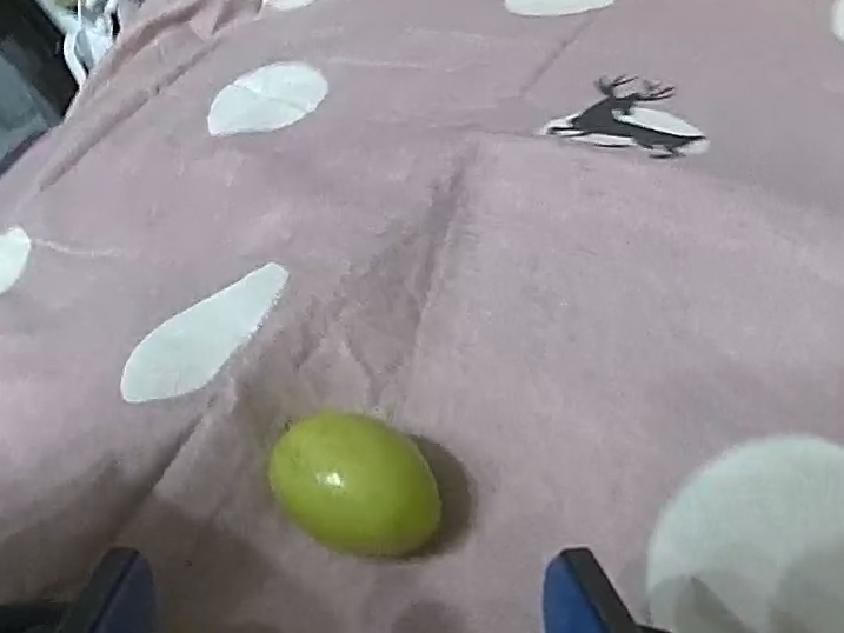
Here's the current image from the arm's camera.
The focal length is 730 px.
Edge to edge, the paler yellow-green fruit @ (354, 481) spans 45 millimeters.
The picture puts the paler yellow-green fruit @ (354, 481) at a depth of 175 millimeters.
